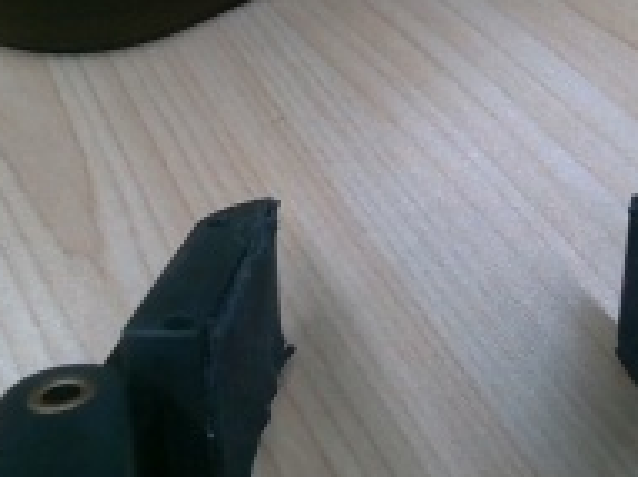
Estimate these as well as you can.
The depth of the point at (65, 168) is 129 mm.
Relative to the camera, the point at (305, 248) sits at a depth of 117 mm.
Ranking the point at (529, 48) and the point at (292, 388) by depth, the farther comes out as the point at (529, 48).
